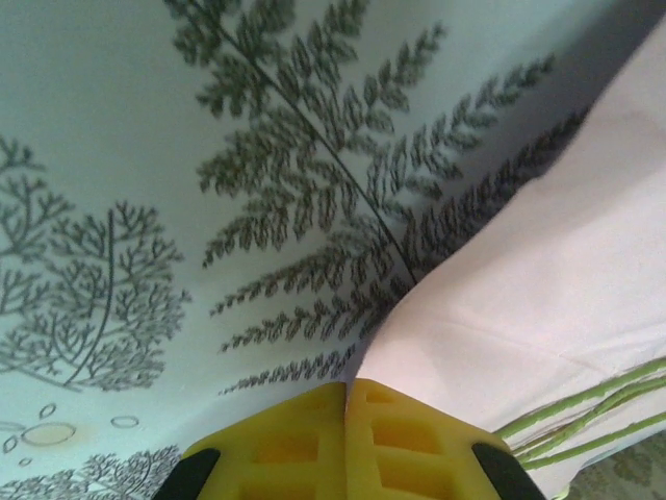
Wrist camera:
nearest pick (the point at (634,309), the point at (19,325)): the point at (19,325)
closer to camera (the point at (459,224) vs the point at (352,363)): the point at (459,224)
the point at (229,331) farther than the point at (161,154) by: 29 mm
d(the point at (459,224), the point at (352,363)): 48 mm
